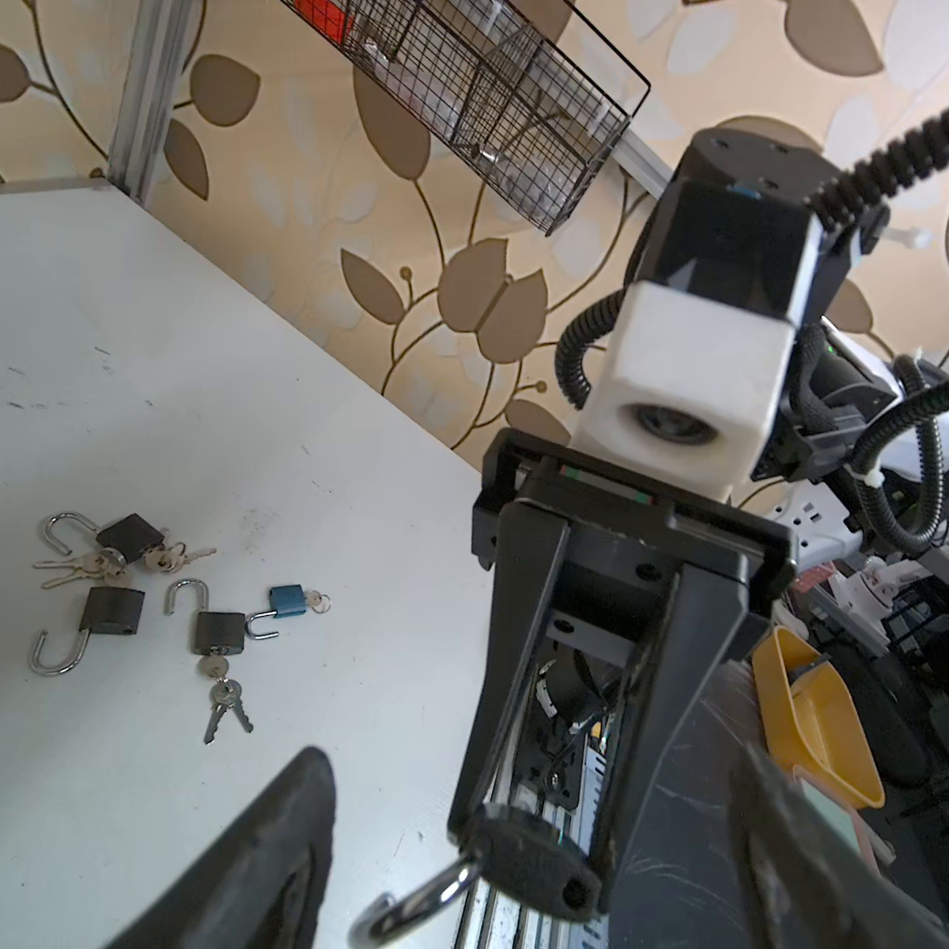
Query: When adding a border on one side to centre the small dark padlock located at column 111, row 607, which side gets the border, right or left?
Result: left
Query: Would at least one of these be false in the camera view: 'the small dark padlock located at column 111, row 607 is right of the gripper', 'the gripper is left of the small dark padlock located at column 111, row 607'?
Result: yes
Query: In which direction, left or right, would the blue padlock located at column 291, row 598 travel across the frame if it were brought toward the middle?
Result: right
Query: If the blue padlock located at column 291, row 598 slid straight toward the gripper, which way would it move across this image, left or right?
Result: right
